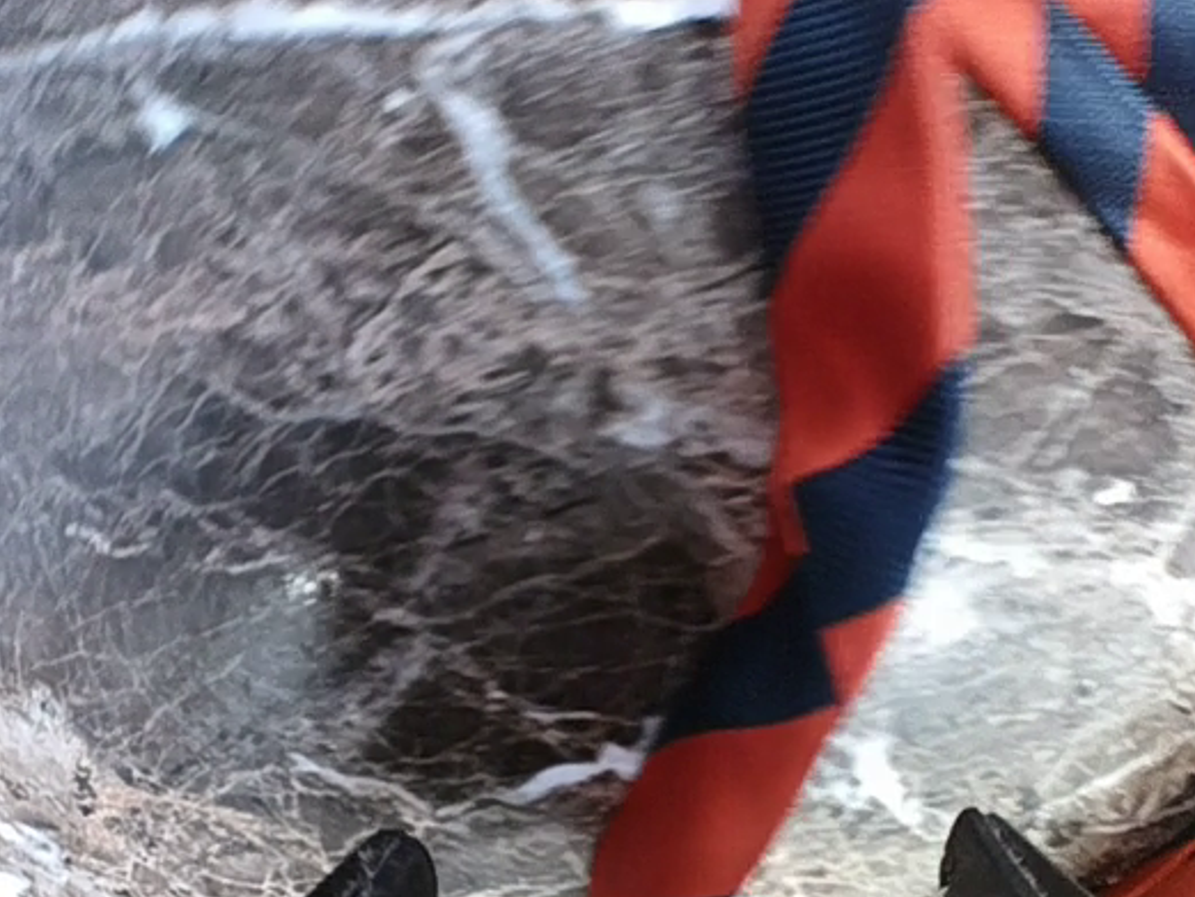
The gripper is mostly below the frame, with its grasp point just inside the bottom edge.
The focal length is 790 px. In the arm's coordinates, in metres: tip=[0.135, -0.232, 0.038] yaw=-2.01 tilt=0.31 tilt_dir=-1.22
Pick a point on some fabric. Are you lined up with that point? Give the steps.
Fabric: at (872, 1)
Going straight down, the gripper lands at: (677, 830)
Gap right in the image ≈ 0.025 m
Gap up in the image ≈ 0.107 m
Image right, in the arm's axes = (cos(yaw), sin(yaw)) = (cos(-2.01), sin(-2.01)) = (-0.425, -0.905)
Image up, in the arm's axes = (-sin(yaw), cos(yaw)) = (0.905, -0.425)
Move = gap right × image right + gap up × image up = 0.025 × (-0.425, -0.905) + 0.107 × (0.905, -0.425) = (0.086, -0.068) m
New position = tip + move = (0.135, -0.232) + (0.086, -0.068) = (0.221, -0.300) m
Distance to move = √(0.086² + (-0.068)²) = 0.110 m
Lined up (within 0.02 m)? 0.110 ≥ 0.02, so no
